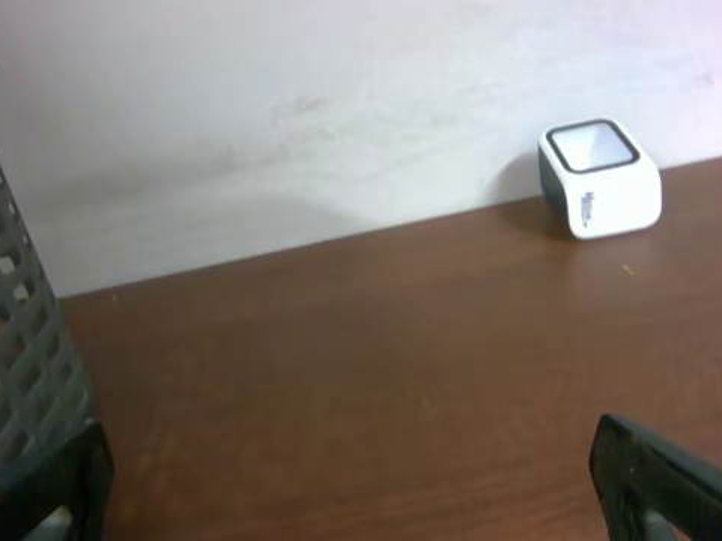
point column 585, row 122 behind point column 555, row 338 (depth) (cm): 16.1
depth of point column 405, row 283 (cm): 51.0
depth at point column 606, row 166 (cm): 49.1
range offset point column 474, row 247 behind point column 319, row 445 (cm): 20.3
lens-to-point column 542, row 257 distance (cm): 49.3
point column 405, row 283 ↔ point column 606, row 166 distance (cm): 23.4
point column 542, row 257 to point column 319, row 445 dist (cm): 29.4
